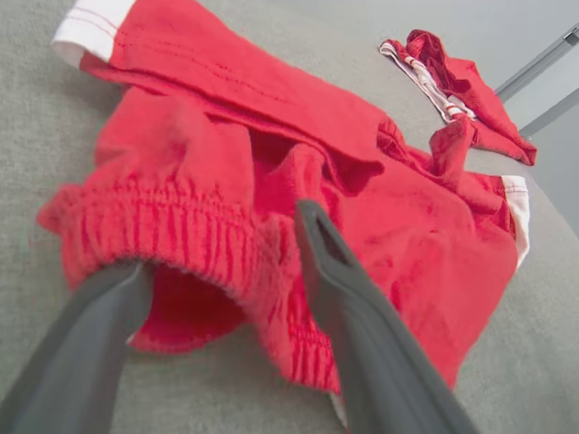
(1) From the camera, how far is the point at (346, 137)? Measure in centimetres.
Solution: Somewhere near 19.7 centimetres.
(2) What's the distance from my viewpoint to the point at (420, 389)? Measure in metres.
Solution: Close to 0.064 metres.
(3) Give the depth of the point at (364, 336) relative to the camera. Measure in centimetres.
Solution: The camera is 7.2 centimetres from the point at (364, 336).
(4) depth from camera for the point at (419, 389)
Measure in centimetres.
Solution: Looks like 6.4 centimetres.
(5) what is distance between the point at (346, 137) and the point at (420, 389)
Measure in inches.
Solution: Estimated: 5.8 inches.
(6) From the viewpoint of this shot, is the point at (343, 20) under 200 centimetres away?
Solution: Yes
